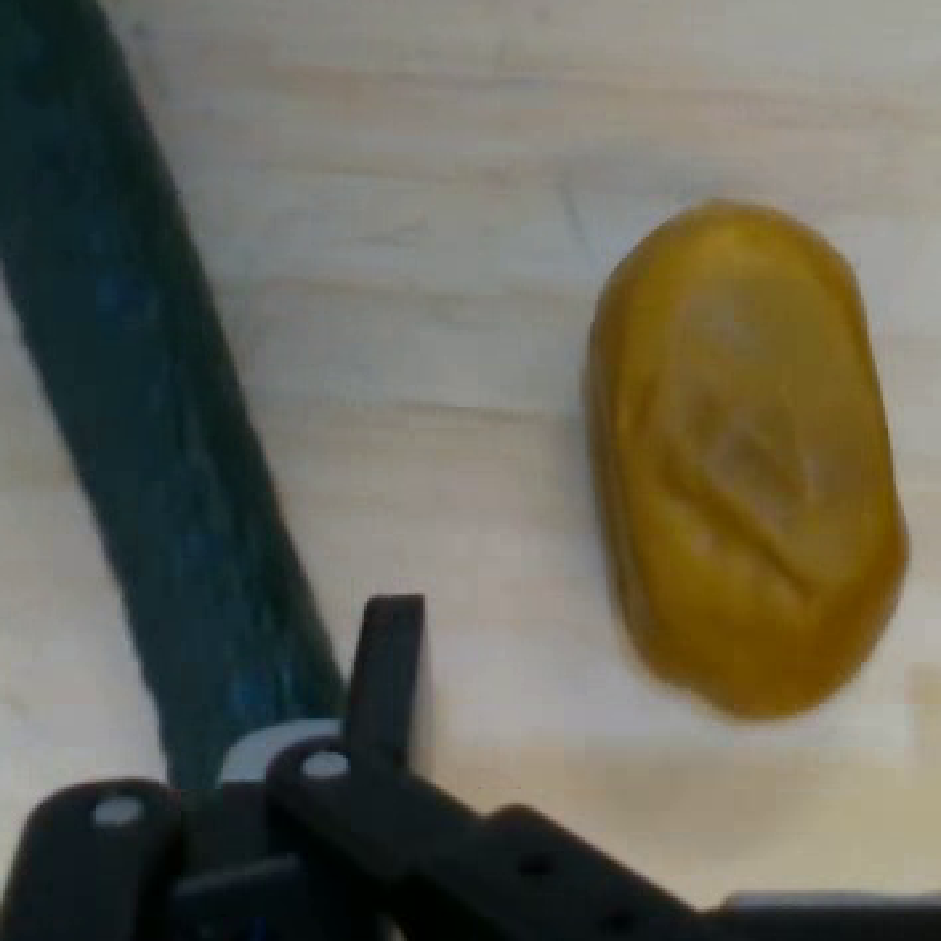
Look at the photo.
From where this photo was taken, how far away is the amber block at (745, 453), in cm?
Maybe 27.2cm.

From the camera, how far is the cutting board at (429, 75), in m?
Roughly 0.360m.

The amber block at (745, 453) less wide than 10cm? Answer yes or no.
yes

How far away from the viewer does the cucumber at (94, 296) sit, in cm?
Looks like 32.2cm.

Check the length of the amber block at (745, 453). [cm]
Estimated 9.1cm.

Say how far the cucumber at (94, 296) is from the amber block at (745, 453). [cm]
Estimated: 13.5cm.

